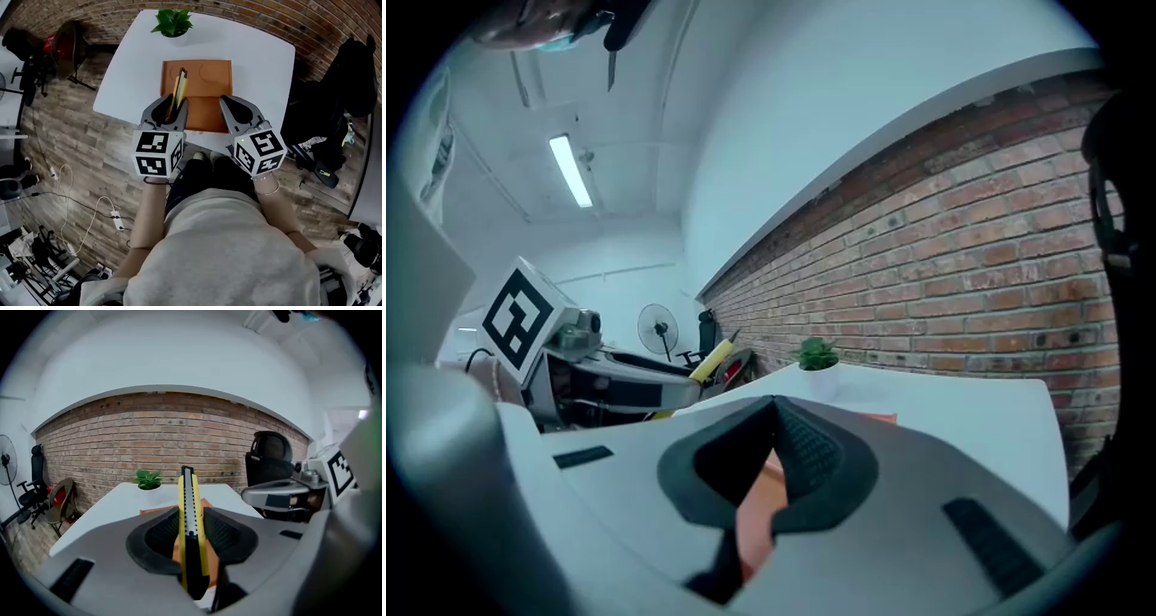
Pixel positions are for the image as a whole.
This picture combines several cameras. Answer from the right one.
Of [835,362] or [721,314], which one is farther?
[721,314]

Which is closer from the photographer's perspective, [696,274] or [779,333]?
[779,333]

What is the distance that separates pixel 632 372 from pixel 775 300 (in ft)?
3.563

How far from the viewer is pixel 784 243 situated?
39.47 inches

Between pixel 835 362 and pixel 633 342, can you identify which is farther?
pixel 633 342

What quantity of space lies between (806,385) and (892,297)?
418 mm

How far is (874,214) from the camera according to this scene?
1.819ft

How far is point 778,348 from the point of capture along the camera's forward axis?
4.118 ft

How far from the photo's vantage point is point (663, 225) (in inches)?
114.98

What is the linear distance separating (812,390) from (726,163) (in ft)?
5.019

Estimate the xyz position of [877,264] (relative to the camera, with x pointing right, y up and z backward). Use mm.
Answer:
(371, 149, -593)

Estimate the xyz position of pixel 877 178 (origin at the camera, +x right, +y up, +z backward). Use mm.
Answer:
(361, 443, -509)

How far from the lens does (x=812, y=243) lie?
834 mm

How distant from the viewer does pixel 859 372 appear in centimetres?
53.4

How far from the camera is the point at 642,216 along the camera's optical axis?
107.52 inches

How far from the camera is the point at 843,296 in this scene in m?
0.742

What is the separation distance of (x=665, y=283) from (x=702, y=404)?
2935 millimetres

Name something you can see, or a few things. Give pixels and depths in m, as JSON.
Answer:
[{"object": "knife", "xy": [707, 360], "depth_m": 0.168}]
